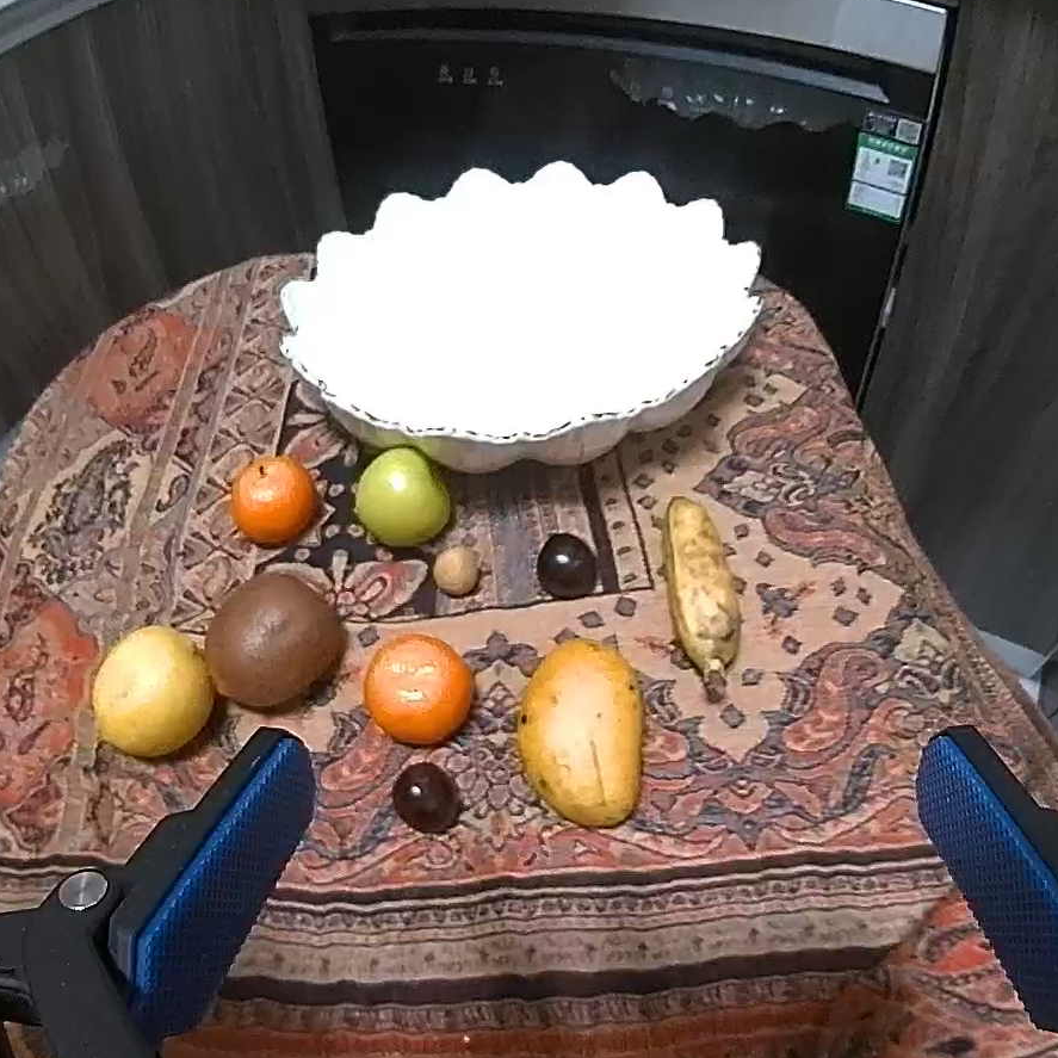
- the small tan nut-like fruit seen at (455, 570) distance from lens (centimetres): 33.9
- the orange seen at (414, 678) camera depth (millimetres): 282
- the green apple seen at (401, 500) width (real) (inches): 1.8
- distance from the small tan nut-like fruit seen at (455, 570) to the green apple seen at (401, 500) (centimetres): 4.3
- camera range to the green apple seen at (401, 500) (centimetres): 34.1
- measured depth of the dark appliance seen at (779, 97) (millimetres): 473
